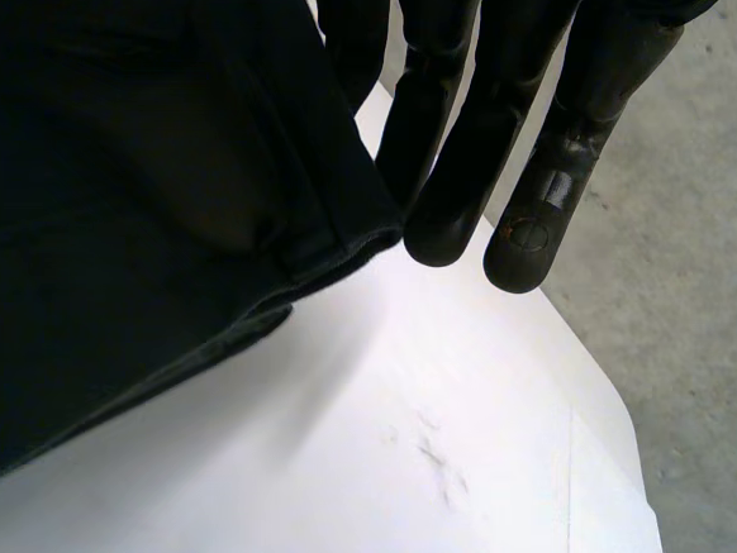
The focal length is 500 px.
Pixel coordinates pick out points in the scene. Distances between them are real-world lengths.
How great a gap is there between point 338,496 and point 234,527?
0.158 ft

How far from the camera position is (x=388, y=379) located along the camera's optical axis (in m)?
0.257

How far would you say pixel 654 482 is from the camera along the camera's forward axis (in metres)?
0.624

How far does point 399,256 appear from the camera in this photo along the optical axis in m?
0.348

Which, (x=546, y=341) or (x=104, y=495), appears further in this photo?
(x=546, y=341)

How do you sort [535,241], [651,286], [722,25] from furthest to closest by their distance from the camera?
[651,286] → [722,25] → [535,241]

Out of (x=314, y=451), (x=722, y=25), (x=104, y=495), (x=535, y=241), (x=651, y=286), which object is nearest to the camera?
(x=535, y=241)

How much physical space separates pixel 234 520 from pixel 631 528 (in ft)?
1.170

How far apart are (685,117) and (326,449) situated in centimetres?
49.2

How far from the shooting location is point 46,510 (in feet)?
0.399

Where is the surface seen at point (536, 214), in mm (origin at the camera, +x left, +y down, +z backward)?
(-37, -14, -111)

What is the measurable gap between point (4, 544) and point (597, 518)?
1.174 ft

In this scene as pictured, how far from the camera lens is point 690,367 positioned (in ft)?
1.850

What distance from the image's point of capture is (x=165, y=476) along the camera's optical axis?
14.8 centimetres

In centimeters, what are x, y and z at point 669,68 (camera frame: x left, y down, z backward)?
(-29.0, -20.1, -48.0)

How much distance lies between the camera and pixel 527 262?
11.1 centimetres

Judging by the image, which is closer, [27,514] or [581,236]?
[27,514]

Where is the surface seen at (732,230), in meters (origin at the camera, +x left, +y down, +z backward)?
(-0.370, -0.046, -0.506)

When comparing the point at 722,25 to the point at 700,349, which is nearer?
the point at 722,25

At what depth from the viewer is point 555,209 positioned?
0.111 m

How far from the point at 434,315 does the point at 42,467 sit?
248 mm

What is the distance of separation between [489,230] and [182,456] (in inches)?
18.27

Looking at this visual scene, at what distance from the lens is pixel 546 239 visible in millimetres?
111
